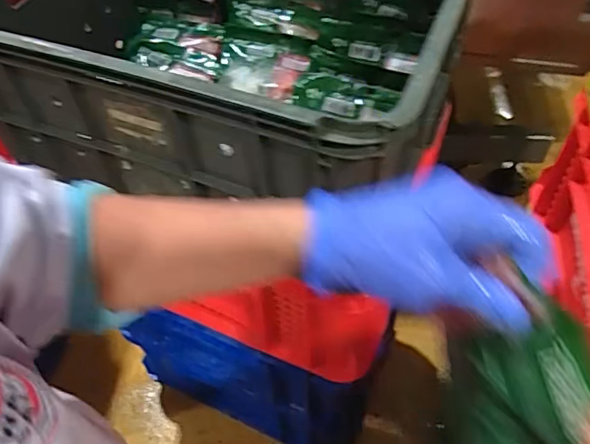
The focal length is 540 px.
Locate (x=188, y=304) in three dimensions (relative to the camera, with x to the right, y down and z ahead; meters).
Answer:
(-0.160, 0.121, 0.814)

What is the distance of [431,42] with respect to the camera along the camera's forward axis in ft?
1.385

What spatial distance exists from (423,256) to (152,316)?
0.740 meters

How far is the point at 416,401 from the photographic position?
1228mm

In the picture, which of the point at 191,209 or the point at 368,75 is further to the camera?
the point at 368,75

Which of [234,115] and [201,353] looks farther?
[201,353]

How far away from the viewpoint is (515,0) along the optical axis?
94.1cm

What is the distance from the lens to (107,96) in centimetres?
49.2

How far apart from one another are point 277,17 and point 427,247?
0.539 m

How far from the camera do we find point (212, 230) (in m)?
0.312

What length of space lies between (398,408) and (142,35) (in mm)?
940

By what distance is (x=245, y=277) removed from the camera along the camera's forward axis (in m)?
0.319

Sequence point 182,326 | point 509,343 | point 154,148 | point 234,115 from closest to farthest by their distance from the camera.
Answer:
point 509,343
point 234,115
point 154,148
point 182,326

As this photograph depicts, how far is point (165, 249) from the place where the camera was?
0.316 m

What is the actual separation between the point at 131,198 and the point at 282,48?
0.441m

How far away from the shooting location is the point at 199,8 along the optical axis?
2.560ft

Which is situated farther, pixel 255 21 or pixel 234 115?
pixel 255 21

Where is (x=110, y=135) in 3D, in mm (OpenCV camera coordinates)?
(-193, -90, 551)

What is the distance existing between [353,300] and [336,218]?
320 millimetres

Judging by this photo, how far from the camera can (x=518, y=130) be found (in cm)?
142.3

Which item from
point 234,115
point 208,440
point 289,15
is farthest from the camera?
point 208,440

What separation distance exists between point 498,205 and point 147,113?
0.337 meters

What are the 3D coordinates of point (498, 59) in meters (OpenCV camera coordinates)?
(0.383, -0.308, 1.030)
